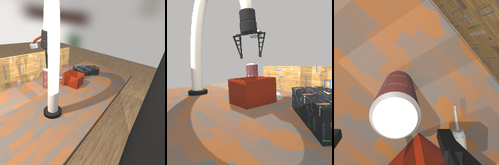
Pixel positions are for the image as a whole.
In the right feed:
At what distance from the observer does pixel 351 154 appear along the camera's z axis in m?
0.294

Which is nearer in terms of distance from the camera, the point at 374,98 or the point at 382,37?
the point at 382,37

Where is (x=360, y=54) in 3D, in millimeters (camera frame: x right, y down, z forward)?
(-101, -51, 246)

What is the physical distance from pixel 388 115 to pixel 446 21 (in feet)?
0.640

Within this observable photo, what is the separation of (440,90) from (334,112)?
21.5 cm

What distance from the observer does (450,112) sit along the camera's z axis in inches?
11.48

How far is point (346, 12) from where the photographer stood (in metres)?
0.228

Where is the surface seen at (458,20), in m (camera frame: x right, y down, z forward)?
(0.254, -0.378, 0.875)

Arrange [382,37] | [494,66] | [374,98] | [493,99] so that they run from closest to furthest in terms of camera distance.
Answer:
[382,37] → [374,98] → [493,99] → [494,66]

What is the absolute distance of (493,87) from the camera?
11.30 inches

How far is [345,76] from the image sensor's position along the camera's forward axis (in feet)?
0.830

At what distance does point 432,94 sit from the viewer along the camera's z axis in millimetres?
278

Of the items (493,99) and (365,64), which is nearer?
(365,64)

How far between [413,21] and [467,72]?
13.6cm

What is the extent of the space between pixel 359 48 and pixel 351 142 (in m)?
0.197

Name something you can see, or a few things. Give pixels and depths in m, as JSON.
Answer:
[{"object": "can", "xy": [396, 107], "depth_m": 0.134}, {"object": "screwdriver", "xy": [458, 131], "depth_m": 0.284}]

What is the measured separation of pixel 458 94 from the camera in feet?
0.931

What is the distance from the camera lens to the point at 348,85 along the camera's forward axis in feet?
0.844
